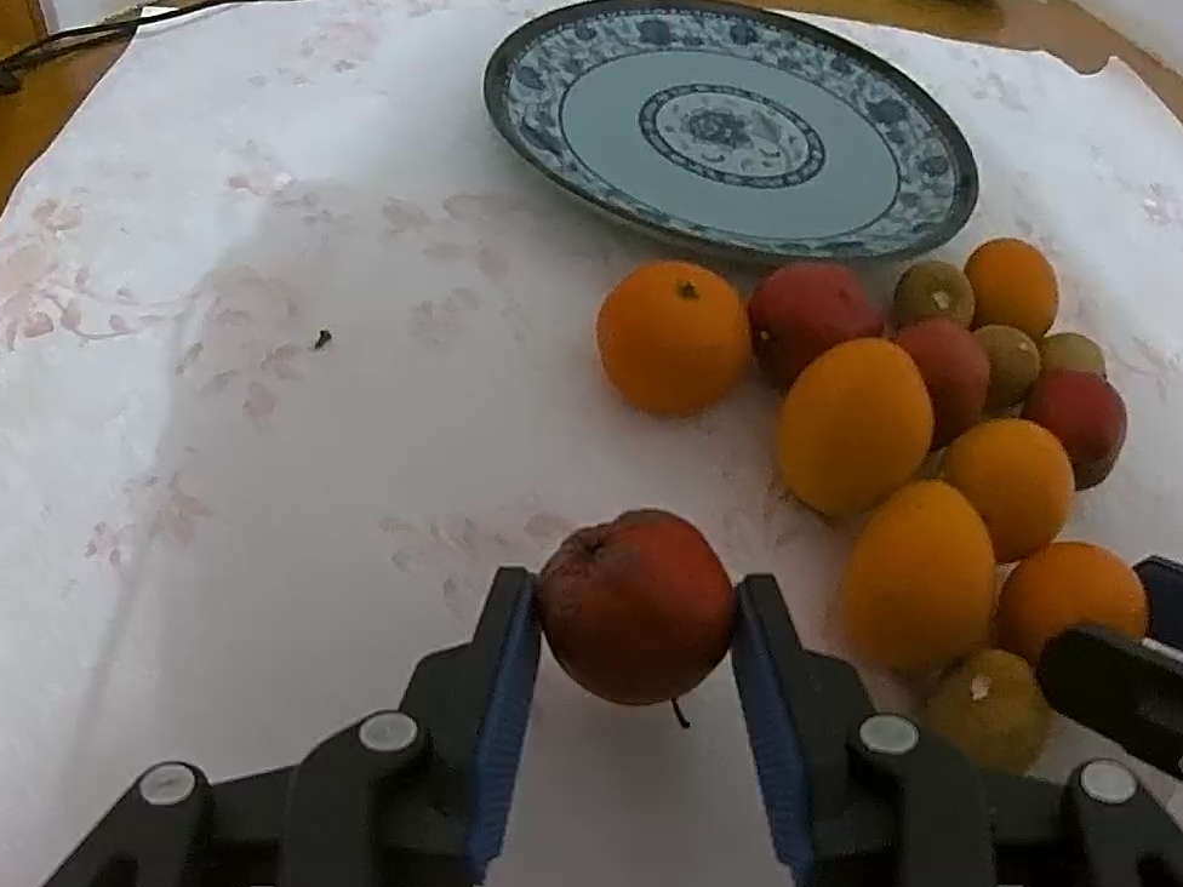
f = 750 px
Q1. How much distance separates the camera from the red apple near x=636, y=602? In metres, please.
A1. 0.105

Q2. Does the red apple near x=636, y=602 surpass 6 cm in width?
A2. No

